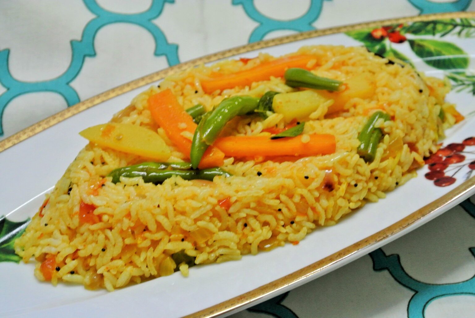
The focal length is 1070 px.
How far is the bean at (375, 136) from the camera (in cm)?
55.3
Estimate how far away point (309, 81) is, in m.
0.581
